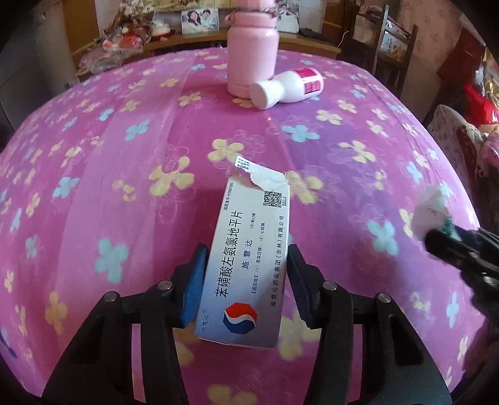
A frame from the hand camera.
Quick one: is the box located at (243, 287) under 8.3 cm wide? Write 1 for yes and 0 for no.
1
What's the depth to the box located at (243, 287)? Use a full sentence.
The estimated depth of the box located at (243, 287) from the camera is 10 cm.
